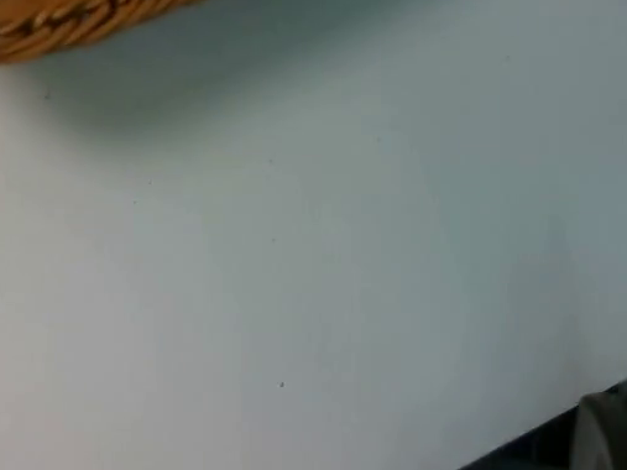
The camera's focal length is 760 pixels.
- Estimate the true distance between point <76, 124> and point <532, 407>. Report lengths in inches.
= 13.6
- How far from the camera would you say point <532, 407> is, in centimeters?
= 50.6
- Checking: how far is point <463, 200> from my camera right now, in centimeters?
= 48.4
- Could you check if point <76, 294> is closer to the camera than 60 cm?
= yes
